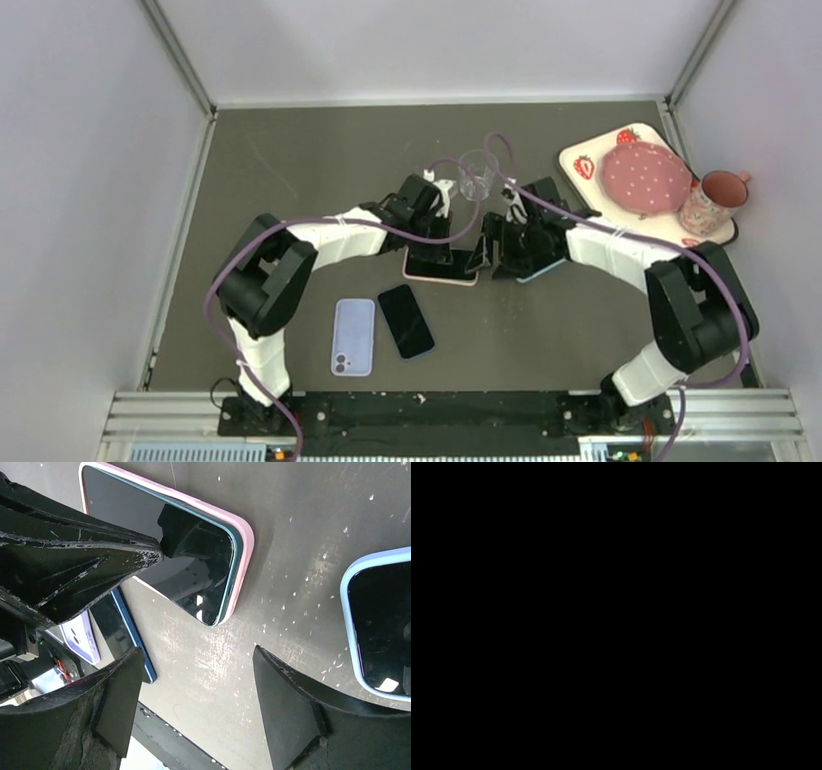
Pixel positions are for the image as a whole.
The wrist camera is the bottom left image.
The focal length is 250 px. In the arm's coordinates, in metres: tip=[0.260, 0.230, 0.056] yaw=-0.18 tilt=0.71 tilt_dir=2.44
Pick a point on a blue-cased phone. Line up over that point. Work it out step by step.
Blue-cased phone: pixel (385, 628)
Spot straight below the gripper: (237, 620)
Error right in the picture ≈ 0.082 m
Error up in the picture ≈ 0.033 m (as if seen from straight overhead; perspective puts the point's pixel below the landing spot)
Picture right, in the arm's axes = (cos(yaw), sin(yaw)) = (cos(-0.18), sin(-0.18)) = (0.984, -0.179)
Picture up, in the arm's axes = (-sin(yaw), cos(yaw)) = (0.179, 0.984)
Move = error right · picture right + error up · picture up = 0.082 · (0.984, -0.179) + 0.033 · (0.179, 0.984) = (0.087, 0.018) m
Target = tip + move = (0.260, 0.230) + (0.087, 0.018) = (0.347, 0.248) m
Length of the move = √(0.087² + 0.018²) = 0.089 m
Already lined up (within 0.02 m)? 0.089 ≥ 0.02, so no
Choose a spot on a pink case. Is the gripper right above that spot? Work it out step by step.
Pink case: pixel (243, 558)
Spot straight below the gripper: (237, 620)
Error right in the picture ≈ 0.008 m
Error up in the picture ≈ 0.051 m
Picture right, in the arm's axes = (cos(yaw), sin(yaw)) = (cos(-0.18), sin(-0.18)) = (0.984, -0.179)
Picture up, in the arm's axes = (-sin(yaw), cos(yaw)) = (0.179, 0.984)
Move = error right · picture right + error up · picture up = 0.008 · (0.984, -0.179) + 0.051 · (0.179, 0.984) = (0.017, 0.049) m
Target = tip + move = (0.260, 0.230) + (0.017, 0.049) = (0.277, 0.279) m
Length of the move = √(0.017² + 0.049²) = 0.052 m
Lined up (within 0.02 m)? 0.052 ≥ 0.02, so no
